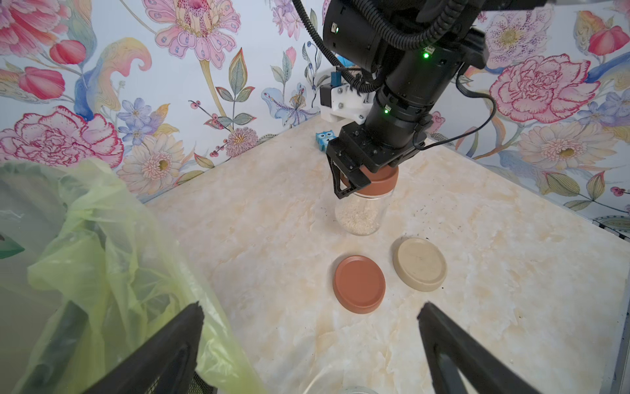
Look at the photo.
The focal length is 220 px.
> If this image were a map with north pointing up, which of the small blue owl block at (320, 136) or the lid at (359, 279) would lie further north?
the small blue owl block
> If detections are sorted by top-left-origin y in descending order, which comes first, the small blue owl block at (320, 136) or the lid?
the lid
